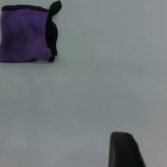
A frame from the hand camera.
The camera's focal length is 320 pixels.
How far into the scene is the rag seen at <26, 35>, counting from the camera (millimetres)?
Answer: It's about 584 millimetres away.
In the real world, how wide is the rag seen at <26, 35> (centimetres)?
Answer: I'd put it at 10.4 centimetres.
